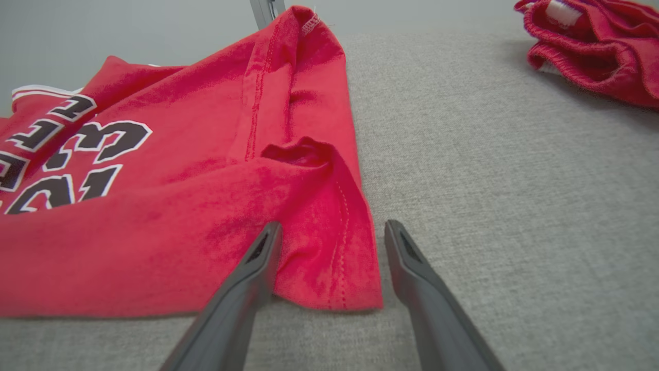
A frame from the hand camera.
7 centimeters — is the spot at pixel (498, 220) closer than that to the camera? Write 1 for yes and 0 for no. 0
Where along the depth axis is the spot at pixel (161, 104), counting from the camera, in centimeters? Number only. 19.8
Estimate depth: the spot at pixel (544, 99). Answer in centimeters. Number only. 16.0
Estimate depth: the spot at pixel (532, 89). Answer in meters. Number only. 0.168
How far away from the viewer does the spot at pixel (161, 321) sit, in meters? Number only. 0.103
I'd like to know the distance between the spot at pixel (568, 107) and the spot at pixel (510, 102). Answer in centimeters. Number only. 3.4
